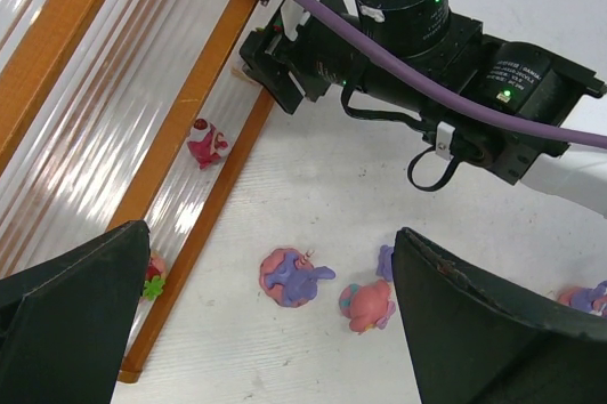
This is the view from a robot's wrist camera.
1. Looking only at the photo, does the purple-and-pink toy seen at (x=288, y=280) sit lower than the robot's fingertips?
yes
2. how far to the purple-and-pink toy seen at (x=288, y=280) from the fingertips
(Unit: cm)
approximately 32.2 centimeters
